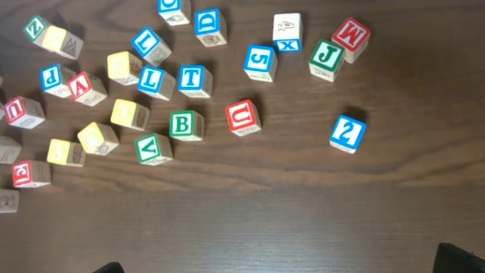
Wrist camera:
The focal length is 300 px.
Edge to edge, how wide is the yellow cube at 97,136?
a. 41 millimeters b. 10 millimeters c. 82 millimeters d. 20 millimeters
a.
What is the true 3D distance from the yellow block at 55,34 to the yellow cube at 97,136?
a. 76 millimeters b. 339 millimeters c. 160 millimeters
c.
